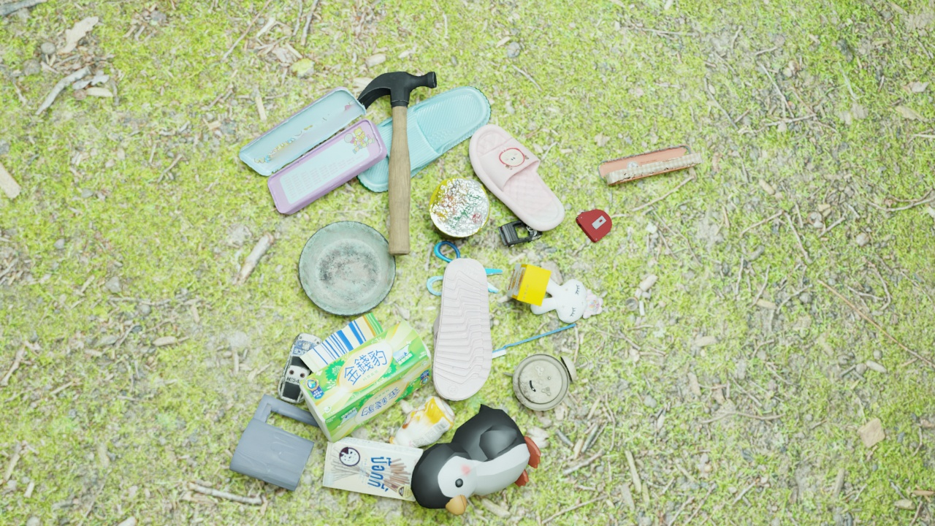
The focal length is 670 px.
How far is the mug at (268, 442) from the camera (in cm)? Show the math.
Endpoints: (292, 404), (262, 480)
True size ≈ 12.7 cm
Size in pixels = sqrt((292 - 262)^2 + (480 - 404)^2) = 82 px
Distance from the camera = focal length * true size / size in pixels = 670 * 12.7 / 82 = 103.8 cm
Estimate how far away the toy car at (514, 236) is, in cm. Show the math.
Endpoints: (504, 244), (542, 232)
True size ≈ 6.8 cm
Size in pixels = sqrt((542 - 504)^2 + (244 - 232)^2) = 40 px
Distance from the camera = focal length * true size / size in pixels = 670 * 6.8 / 40 = 113.9 cm
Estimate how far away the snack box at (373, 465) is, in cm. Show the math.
Endpoints: (325, 458), (412, 472)
True size ≈ 13.9 cm
Size in pixels = sqrt((412 - 325)^2 + (472 - 458)^2) = 88 px
Distance from the camera = focal length * true size / size in pixels = 670 * 13.9 / 88 = 105.8 cm
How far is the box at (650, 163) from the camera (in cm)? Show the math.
Endpoints: (600, 175), (699, 153)
True size ≈ 18.3 cm
Size in pixels = sqrt((699 - 600)^2 + (175 - 153)^2) = 101 px
Distance from the camera = focal length * true size / size in pixels = 670 * 18.3 / 101 = 121.4 cm
